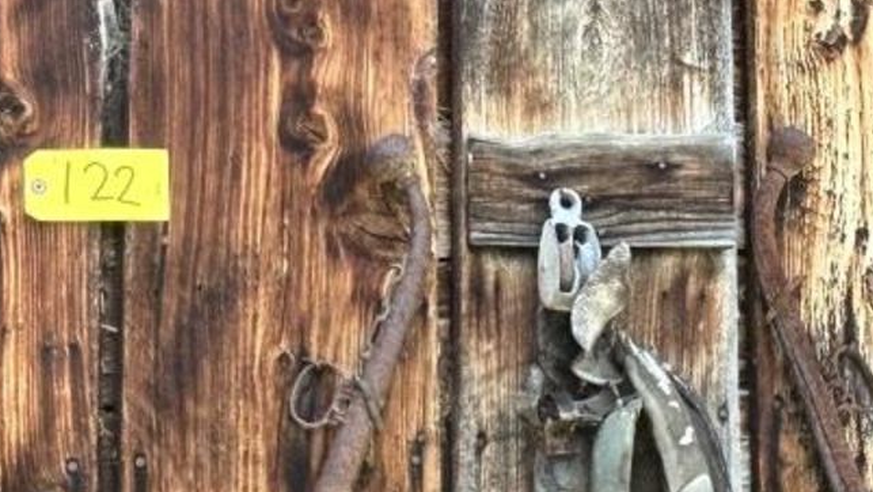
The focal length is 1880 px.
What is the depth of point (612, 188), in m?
1.54
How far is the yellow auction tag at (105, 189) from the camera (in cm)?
145.1
